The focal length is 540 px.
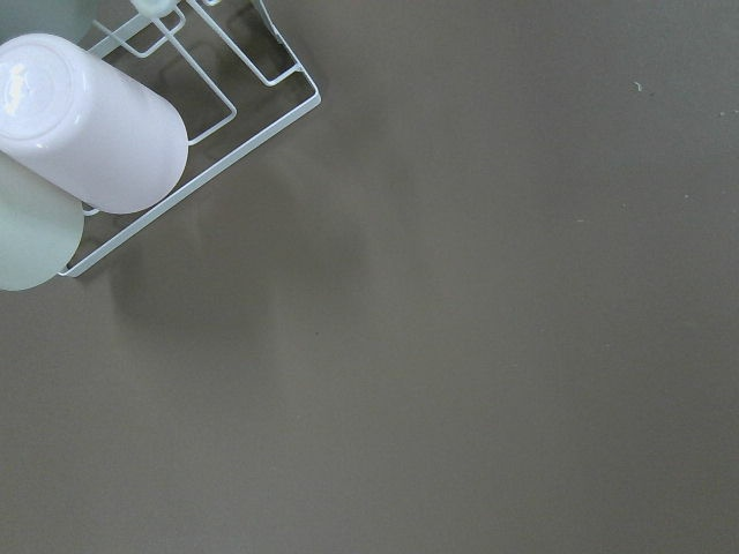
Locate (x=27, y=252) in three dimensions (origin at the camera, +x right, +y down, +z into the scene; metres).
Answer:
(-0.182, -0.015, 0.284)

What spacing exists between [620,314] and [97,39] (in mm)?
431

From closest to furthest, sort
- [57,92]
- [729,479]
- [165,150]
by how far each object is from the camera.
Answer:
[57,92] → [165,150] → [729,479]

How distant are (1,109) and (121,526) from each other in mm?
291

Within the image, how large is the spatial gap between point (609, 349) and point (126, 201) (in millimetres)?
318

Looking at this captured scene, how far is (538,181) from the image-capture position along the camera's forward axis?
1.240 ft

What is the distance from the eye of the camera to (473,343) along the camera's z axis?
37.3cm

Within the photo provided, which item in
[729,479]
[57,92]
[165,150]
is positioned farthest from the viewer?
[729,479]

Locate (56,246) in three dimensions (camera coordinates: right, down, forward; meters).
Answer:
(-0.175, -0.019, 0.298)

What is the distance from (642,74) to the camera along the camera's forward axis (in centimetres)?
37.8

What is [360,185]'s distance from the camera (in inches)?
15.24

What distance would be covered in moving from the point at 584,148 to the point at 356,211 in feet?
0.547

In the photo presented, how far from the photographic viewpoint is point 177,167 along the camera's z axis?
0.994 ft

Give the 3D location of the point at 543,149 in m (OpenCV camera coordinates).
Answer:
(0.122, -0.092, 0.379)

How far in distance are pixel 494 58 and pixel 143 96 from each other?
0.243 m

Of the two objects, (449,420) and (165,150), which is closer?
(165,150)

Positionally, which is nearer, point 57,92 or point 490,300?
point 57,92

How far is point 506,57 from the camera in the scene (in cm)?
38.6

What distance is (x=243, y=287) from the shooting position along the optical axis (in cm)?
38.8

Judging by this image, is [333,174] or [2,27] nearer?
[2,27]

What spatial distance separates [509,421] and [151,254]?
11.10 inches

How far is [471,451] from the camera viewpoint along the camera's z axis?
367 mm

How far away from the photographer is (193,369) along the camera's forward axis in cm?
38.6
